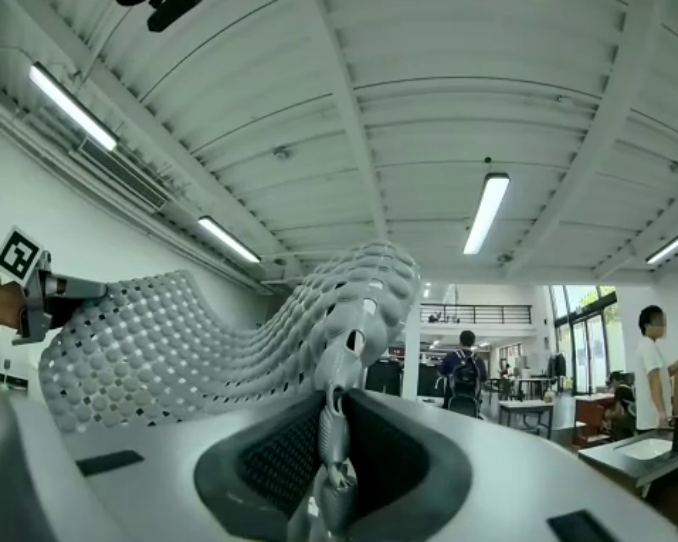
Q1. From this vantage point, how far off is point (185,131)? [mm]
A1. 1561

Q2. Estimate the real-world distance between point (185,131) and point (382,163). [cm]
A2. 187.0

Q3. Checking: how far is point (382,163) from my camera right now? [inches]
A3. 71.6

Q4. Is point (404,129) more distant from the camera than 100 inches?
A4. Nope

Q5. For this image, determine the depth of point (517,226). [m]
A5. 2.146

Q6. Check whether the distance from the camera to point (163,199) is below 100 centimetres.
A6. Nope

